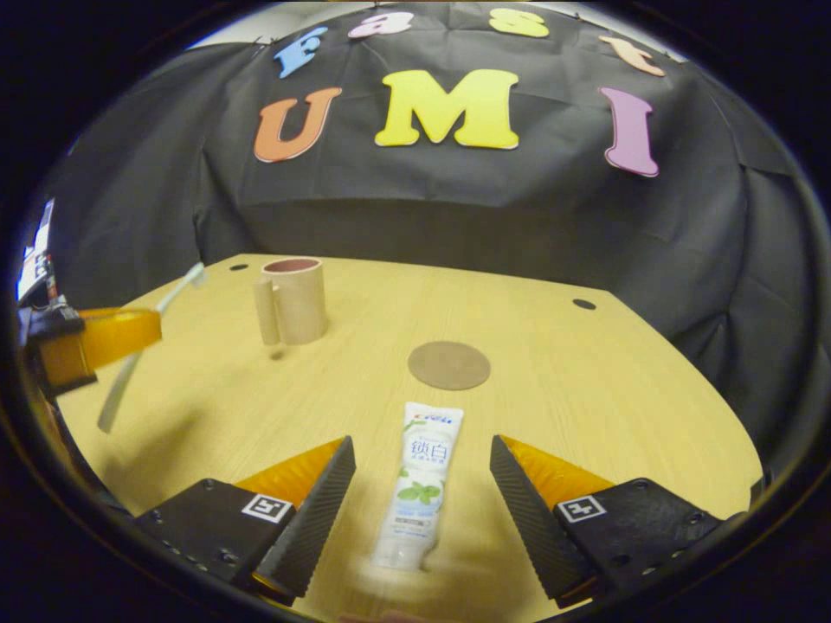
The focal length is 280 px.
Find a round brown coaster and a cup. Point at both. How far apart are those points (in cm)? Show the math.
Round brown coaster: at (449, 364), depth ≈ 28.9 cm
Cup: at (295, 299), depth ≈ 26.6 cm
Offset in the image plane ≈ 17.8 cm
Depth offset = 28.9 - 26.6 = 2.3 cm
Straight-line distance = √(offset in the image plane² + depth offset²) = √(17.8² + 2.3²) = 17.9 cm
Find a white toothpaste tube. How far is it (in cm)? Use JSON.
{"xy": [418, 489], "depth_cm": 12.9}
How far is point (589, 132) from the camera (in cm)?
39.6
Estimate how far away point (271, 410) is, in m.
0.198
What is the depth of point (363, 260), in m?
0.678
